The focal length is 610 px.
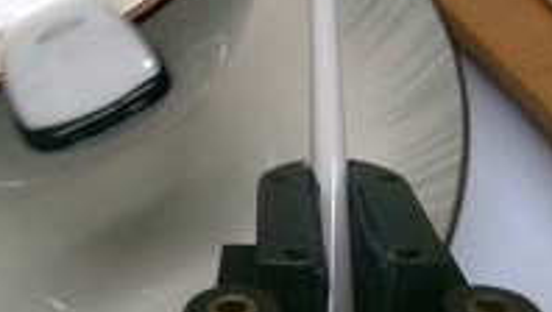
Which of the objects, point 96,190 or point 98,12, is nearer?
point 98,12

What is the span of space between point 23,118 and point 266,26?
117 millimetres

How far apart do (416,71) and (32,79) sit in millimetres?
99

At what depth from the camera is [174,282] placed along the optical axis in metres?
0.141

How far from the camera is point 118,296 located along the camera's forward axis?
0.140m

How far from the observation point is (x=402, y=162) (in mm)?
141

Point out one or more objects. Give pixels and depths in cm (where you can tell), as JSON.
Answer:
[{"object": "white chopstick", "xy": [324, 54]}, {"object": "white spoon handle", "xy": [79, 76], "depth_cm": 6.7}]

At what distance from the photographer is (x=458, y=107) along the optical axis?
130 millimetres

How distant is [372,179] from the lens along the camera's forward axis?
9.7 cm

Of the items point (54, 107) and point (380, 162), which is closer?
point (54, 107)

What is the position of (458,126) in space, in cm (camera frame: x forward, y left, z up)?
(12.8, -3.8, 0.6)

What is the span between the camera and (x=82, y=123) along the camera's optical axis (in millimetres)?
62

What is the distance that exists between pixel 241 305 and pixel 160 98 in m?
0.027

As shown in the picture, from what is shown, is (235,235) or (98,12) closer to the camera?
(98,12)

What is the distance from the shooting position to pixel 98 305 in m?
0.139

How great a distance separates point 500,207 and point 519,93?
3.1 cm

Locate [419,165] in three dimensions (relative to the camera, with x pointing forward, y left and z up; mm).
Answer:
(135, -32, -2)

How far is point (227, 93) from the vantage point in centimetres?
16.5
